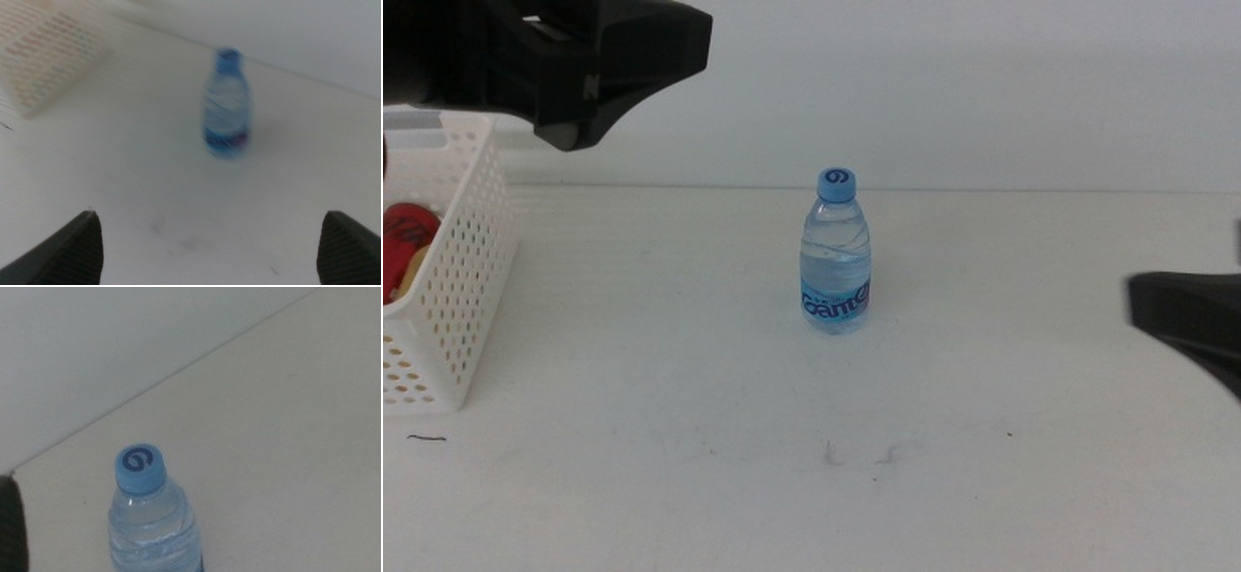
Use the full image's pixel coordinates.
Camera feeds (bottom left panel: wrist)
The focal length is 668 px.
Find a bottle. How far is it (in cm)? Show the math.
Position in the image: (155, 547)
Opposite edges: (109, 535), (197, 524)
Span in the image = √((197 − 109)² + (535 − 524)²) = 89 px
True span ≈ 6.0 cm
Distance = focal length × true span ÷ span in the image = 668 × 6.0 ÷ 89 = 45.0 cm
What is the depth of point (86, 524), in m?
0.62
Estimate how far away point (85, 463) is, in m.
0.68
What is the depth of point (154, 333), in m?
0.68
